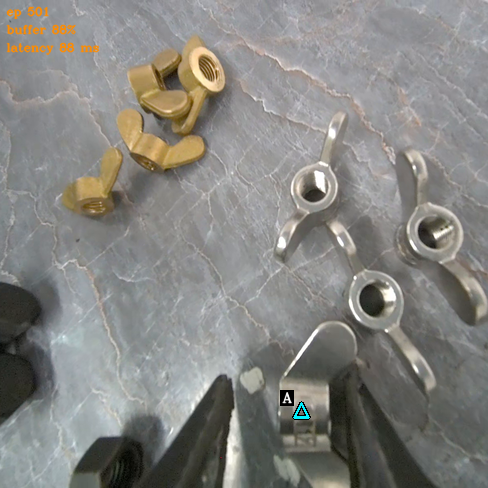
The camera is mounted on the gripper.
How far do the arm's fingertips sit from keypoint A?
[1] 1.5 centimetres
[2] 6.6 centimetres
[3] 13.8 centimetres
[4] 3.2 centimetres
[1] 1.5 centimetres
